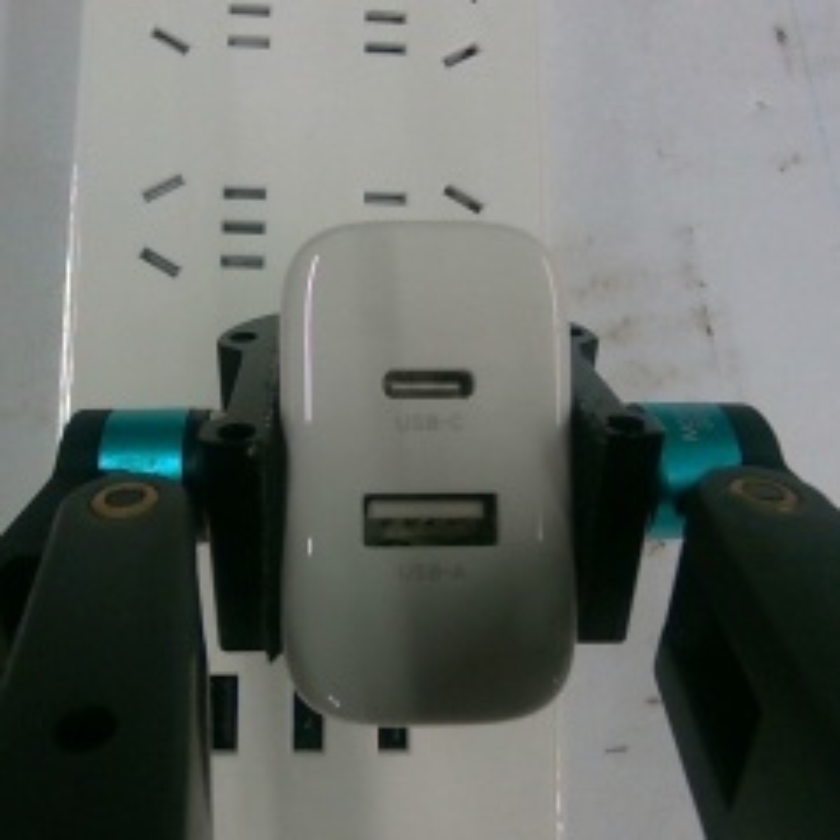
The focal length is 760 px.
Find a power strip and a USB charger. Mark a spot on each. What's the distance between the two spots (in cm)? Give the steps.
Power strip: pixel (316, 106), depth: about 13.8 cm
USB charger: pixel (425, 474), depth: about 8.8 cm
Gap in the image plane: about 6.5 cm
Depth gap = 13.8 - 8.8 = 5.0 cm
Distance = sqrt(gap in the image plane^2 + depth gap^2) = sqrt(6.5^2 + 5.0^2) = 8.2 cm
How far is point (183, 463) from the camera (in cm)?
8.8
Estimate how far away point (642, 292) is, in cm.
16.9
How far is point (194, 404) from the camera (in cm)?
12.9
